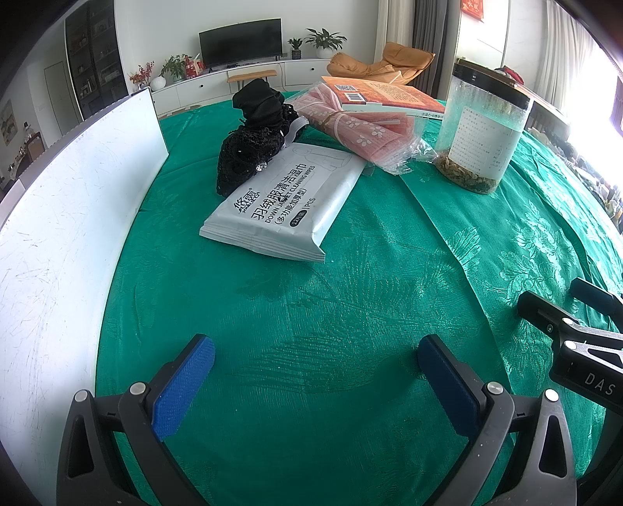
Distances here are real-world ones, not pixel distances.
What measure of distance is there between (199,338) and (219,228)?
0.251 feet

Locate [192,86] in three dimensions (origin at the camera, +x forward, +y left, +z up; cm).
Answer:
(176.9, 130.5, 195.9)

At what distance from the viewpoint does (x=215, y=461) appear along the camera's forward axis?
3.00 inches

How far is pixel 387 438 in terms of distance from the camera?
8.5 cm

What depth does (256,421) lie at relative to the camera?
90mm

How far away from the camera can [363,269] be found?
0.138 m

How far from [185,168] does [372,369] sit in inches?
9.48

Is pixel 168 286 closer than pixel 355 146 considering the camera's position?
Yes

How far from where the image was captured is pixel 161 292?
12.7 cm

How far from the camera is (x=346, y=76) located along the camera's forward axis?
4.689 feet

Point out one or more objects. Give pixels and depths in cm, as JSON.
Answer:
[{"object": "flat white plastic wipes pack", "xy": [282, 204], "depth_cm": 14.6}]

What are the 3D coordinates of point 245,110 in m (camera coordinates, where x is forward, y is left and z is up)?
(0.134, 0.046, 0.108)

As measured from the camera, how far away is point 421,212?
170mm

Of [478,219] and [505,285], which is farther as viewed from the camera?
[478,219]

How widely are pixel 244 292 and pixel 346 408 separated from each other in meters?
0.080

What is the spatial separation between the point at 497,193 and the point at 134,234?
352mm

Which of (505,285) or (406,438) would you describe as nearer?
(406,438)

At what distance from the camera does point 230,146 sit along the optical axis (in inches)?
5.53
